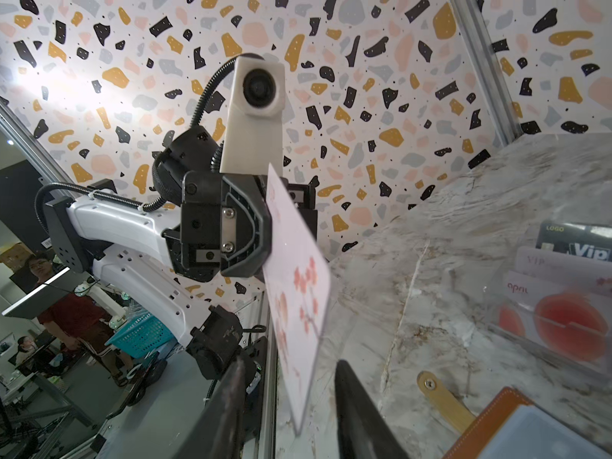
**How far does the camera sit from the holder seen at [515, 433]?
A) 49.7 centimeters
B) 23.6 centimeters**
B

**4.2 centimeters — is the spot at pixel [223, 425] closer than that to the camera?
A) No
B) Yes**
A

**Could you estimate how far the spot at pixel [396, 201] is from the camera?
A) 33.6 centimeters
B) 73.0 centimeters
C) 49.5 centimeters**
B

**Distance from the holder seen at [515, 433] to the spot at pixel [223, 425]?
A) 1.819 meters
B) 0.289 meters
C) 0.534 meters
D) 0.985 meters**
B

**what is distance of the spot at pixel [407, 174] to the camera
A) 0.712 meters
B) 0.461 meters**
A

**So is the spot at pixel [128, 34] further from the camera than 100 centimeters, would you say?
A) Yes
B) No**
B

